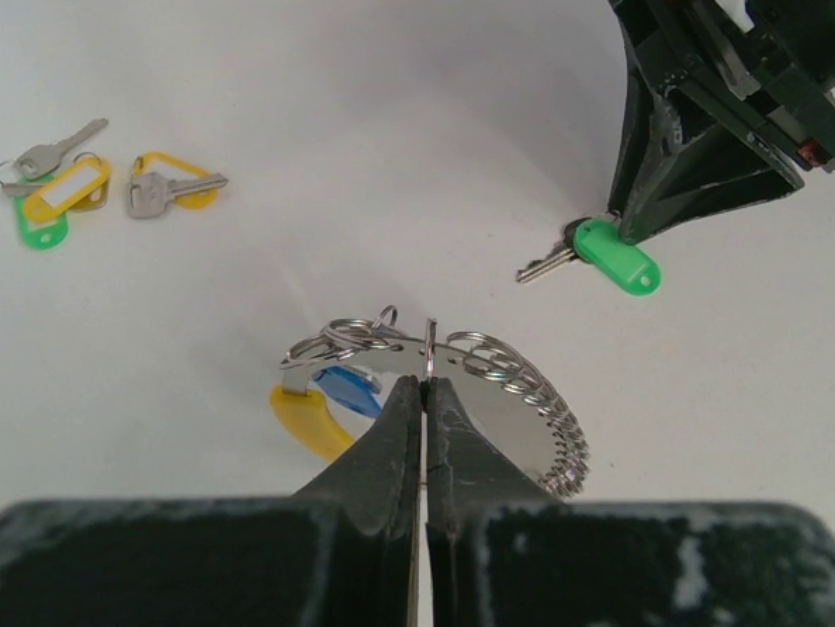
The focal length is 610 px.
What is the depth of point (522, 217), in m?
0.312
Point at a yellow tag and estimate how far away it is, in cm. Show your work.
Location: (87, 175)
Opposite edges: (27, 216), (107, 163)
Span in pixels = √((107 - 27)² + (216 - 163)²) = 96 px
True span ≈ 4.7 cm
Distance from the camera = focal length · true span / span in pixels = 610 · 4.7 / 96 = 29.9 cm
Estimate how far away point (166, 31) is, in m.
0.364
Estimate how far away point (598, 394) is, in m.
0.276
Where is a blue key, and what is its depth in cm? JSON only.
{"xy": [347, 387], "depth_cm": 15.4}
